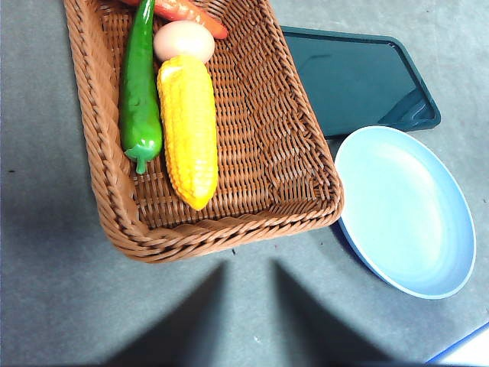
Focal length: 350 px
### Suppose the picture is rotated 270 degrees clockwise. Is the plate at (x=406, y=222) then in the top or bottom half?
top

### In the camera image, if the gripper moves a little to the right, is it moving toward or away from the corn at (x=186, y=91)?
away from

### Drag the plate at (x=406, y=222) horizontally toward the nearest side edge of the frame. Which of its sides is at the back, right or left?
left

